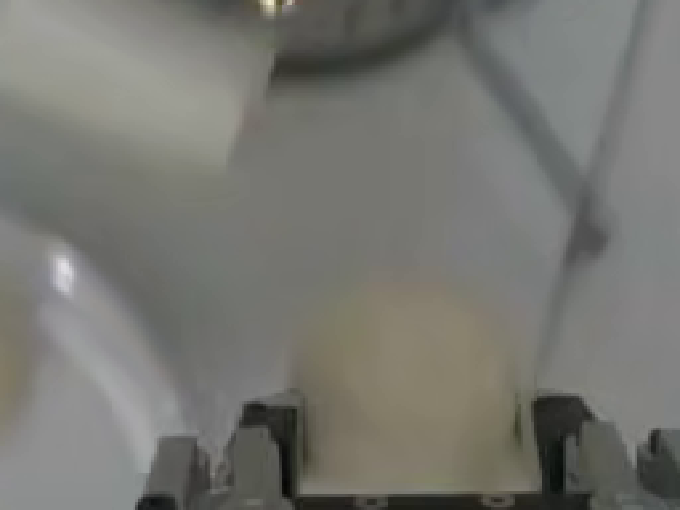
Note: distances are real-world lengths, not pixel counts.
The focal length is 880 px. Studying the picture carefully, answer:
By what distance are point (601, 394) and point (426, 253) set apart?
143 millimetres

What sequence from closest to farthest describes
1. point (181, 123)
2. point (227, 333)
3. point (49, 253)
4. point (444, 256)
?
point (181, 123) < point (49, 253) < point (227, 333) < point (444, 256)

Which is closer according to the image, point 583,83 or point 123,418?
point 123,418

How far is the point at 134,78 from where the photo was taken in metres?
0.263

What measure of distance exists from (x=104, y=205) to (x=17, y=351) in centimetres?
8.2

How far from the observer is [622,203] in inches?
21.62

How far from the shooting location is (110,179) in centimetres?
44.9

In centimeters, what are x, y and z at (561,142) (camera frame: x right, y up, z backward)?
(14.3, 7.3, -55.6)

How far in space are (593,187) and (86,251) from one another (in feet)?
1.027

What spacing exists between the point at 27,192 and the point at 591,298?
0.332 metres

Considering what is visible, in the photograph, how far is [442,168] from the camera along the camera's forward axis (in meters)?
0.524

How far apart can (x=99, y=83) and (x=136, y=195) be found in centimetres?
19.7

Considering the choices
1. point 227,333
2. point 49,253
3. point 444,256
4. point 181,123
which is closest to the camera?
point 181,123

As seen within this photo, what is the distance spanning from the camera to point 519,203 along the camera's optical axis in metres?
0.544

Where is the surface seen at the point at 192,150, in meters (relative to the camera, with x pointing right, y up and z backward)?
(-0.046, 0.033, -0.275)

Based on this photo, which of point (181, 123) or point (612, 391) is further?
point (612, 391)

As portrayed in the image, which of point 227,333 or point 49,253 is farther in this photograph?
point 227,333

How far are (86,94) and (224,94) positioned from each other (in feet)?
0.135

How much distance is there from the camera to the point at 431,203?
520 mm

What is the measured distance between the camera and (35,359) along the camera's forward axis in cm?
42.8

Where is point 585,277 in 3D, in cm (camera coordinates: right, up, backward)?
(15.4, -1.4, -54.4)

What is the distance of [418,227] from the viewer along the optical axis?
0.517 meters

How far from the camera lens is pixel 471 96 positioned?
0.531 m
